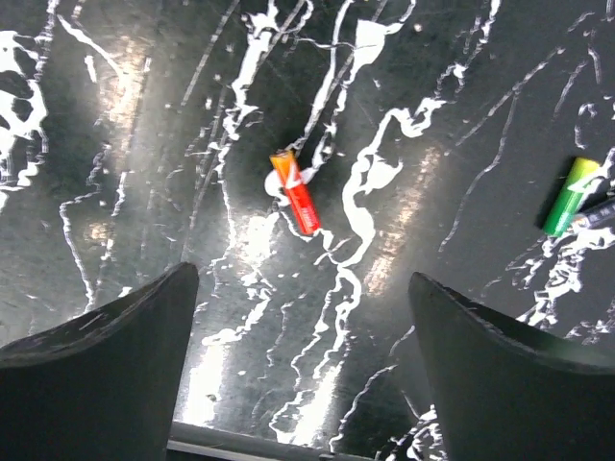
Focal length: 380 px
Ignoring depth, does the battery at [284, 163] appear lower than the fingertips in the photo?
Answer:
No
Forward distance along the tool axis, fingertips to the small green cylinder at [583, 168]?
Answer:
69 millimetres
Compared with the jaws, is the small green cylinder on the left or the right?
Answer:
Right
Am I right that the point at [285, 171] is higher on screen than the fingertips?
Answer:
Yes
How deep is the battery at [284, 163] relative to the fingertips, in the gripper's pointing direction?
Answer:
59 millimetres
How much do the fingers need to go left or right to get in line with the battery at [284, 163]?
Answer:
Left: 10 millimetres
